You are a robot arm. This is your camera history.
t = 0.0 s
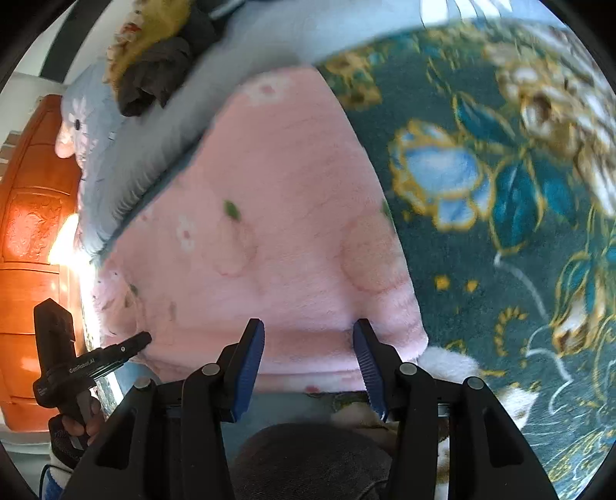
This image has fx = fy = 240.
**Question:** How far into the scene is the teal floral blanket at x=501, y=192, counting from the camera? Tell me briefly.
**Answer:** Close to 4.4in.

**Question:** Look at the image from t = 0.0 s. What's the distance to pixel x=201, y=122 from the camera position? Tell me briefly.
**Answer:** Estimated at 9.4in.

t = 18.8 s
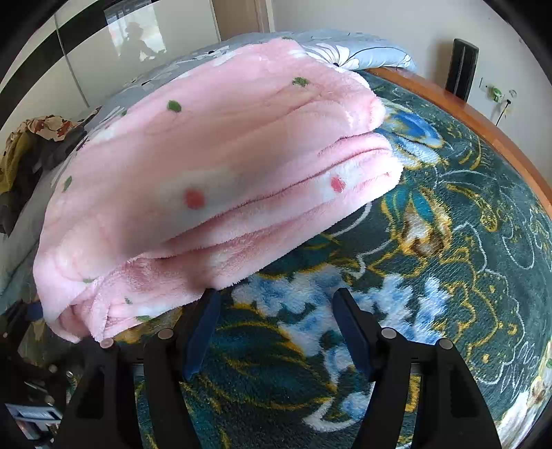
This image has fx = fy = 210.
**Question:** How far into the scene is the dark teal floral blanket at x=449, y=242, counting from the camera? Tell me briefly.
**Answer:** About 4.5in from the camera.

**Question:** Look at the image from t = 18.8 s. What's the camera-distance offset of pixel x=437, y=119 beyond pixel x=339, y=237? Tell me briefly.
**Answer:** My estimate is 2.4in.

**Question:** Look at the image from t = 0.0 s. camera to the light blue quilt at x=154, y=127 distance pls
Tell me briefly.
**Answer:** The depth is 11.0in.

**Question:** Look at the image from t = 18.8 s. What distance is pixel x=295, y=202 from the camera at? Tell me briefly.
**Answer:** That's 4.3in.

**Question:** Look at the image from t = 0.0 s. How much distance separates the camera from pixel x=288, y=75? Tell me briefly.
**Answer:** Roughly 5.5in.

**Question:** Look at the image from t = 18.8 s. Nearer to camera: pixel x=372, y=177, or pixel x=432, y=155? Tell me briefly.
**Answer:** Looks like pixel x=372, y=177.

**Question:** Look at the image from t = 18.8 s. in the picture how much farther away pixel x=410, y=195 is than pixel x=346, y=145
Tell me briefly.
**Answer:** About 1.2in further away.

